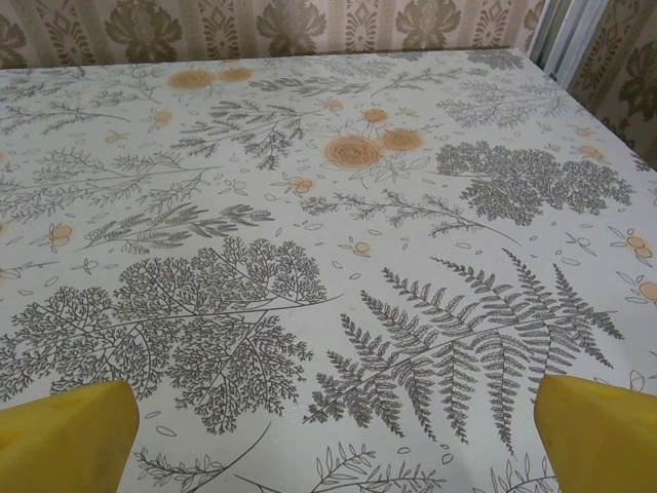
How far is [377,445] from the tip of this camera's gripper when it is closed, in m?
0.080

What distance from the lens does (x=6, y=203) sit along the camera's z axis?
24.8cm

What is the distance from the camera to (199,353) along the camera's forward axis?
0.183 meters

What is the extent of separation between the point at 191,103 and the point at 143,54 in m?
0.117

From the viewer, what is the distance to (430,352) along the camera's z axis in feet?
0.610

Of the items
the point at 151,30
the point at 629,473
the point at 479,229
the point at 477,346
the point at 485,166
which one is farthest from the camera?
the point at 151,30

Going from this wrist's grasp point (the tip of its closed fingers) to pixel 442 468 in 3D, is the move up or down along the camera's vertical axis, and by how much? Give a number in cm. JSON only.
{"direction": "down", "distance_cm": 5.0}

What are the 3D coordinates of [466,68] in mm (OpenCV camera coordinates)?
(134, -177, 396)

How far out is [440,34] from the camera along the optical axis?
42.7cm

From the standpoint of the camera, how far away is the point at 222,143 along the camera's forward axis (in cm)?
29.8

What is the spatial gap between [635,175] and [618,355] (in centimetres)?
16.3

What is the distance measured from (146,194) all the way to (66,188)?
0.178 ft

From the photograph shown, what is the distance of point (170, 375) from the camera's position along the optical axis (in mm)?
176

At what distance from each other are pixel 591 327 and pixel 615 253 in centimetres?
6.2

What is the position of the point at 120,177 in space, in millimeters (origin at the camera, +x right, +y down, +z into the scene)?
(-142, -46, 268)

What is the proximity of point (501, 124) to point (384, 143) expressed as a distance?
0.103m

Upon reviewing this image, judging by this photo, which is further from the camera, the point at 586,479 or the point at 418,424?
the point at 418,424

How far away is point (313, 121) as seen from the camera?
0.321 meters

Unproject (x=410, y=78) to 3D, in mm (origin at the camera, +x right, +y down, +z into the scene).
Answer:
(74, -158, 377)

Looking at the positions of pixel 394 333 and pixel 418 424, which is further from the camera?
pixel 394 333

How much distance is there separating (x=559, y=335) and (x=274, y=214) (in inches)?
6.62

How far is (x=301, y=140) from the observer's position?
30.3 cm

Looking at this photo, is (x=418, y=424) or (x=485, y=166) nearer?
(x=418, y=424)

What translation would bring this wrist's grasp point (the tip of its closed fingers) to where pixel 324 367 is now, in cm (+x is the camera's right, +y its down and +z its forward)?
(-0.4, 1.9, 8.7)

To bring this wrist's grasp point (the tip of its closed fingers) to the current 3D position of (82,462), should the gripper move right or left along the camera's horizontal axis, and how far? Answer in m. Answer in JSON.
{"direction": "left", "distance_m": 0.049}

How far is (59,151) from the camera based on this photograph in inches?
11.28

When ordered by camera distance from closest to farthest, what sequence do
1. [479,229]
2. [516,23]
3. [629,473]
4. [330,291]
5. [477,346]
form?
1. [629,473]
2. [477,346]
3. [330,291]
4. [479,229]
5. [516,23]
